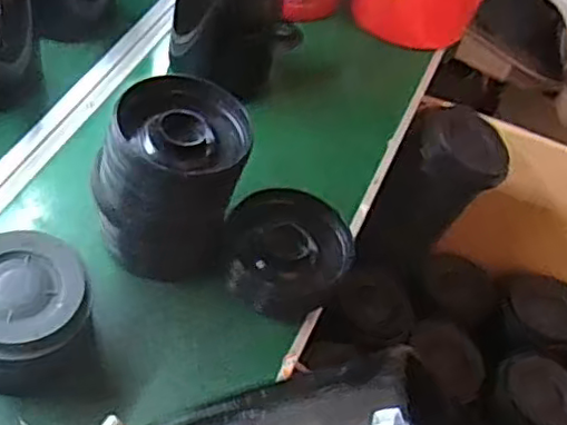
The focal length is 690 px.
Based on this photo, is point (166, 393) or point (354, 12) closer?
point (166, 393)

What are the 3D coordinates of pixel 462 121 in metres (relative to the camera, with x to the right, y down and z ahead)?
(0.230, -0.119, 0.961)

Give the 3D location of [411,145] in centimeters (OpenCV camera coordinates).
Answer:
(15.7, -8.5, 91.1)

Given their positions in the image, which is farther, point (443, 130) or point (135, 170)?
point (443, 130)

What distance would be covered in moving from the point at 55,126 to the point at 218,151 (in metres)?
0.244

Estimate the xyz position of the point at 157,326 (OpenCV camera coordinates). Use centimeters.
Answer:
(-11.9, 10.8, 63.8)

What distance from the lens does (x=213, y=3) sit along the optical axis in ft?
2.577

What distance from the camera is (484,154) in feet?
3.145

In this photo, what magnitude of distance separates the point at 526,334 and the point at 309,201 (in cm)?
52.1

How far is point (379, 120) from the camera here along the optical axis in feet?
3.580

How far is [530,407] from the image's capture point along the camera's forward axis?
1.027 m

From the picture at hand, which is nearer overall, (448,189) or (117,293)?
(117,293)

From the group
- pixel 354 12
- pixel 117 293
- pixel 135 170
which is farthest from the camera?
pixel 354 12

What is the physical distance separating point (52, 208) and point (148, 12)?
1.147 feet

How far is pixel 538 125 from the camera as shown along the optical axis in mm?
1745

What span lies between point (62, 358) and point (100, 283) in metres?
0.082

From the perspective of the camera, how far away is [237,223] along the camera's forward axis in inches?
26.01

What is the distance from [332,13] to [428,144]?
0.268 meters

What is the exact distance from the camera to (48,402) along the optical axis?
0.577 meters

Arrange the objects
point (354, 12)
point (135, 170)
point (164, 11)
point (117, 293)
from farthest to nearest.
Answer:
point (354, 12), point (164, 11), point (117, 293), point (135, 170)

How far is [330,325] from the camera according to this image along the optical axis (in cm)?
96.1

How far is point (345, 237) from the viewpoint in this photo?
70.0 cm

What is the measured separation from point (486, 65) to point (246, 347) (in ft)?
3.854
